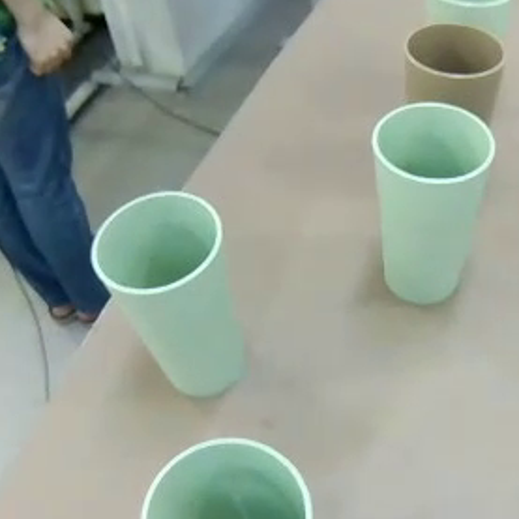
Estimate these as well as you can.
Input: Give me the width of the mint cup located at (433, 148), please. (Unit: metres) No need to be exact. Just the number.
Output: 0.07
